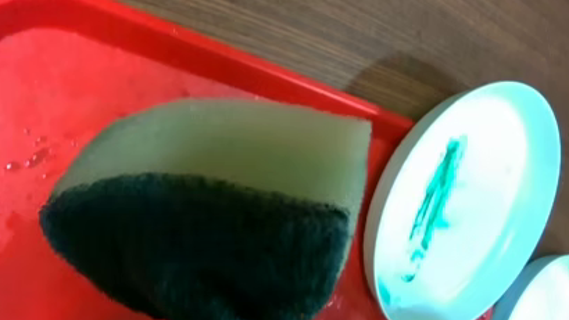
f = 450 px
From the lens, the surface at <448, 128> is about 0.304 m away.
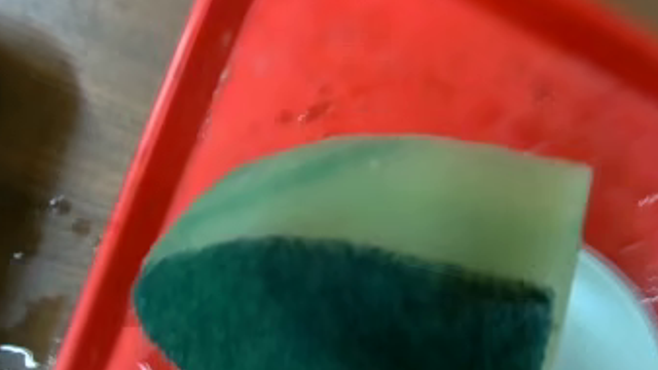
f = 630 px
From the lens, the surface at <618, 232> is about 0.226 m away.
